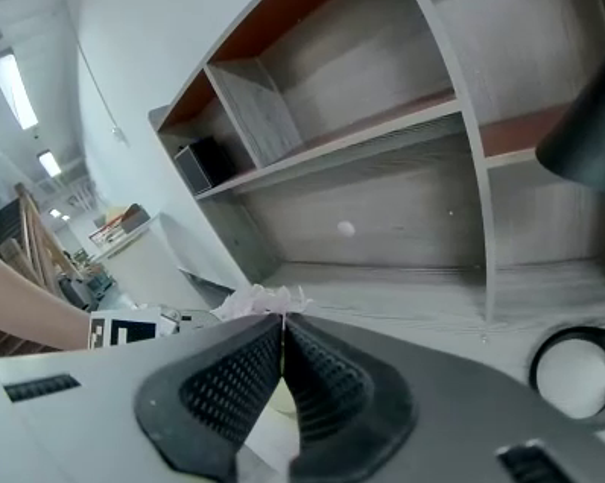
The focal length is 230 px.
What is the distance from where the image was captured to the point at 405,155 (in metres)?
0.363

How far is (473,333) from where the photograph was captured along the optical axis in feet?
1.067

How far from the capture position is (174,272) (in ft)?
4.143

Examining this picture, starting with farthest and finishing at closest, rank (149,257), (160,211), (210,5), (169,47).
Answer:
1. (160,211)
2. (149,257)
3. (169,47)
4. (210,5)

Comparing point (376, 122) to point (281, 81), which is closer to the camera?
point (376, 122)

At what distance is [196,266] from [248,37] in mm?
1790

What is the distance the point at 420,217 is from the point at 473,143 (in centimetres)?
24.6

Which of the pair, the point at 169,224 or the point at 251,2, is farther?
the point at 169,224

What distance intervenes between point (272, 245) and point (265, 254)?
39 millimetres

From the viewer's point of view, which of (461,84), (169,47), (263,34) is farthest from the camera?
(169,47)

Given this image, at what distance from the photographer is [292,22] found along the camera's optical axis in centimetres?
27.7

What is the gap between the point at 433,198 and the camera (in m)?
0.384

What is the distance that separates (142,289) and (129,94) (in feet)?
3.381

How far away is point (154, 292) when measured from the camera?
1.179m

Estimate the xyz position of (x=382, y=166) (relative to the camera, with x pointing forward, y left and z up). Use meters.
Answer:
(0.399, -0.150, 0.136)

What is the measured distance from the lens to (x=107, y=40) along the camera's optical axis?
2.049ft

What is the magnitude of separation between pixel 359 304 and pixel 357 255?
0.134m

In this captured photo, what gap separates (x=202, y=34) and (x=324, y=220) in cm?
57.3

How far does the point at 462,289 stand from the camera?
397 millimetres

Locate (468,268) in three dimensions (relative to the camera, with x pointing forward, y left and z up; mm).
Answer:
(422, -340, -64)

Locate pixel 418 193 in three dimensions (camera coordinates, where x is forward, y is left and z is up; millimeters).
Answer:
(395, -216, 83)

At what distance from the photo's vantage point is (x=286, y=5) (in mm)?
219

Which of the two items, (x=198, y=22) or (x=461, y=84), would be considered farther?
(x=198, y=22)
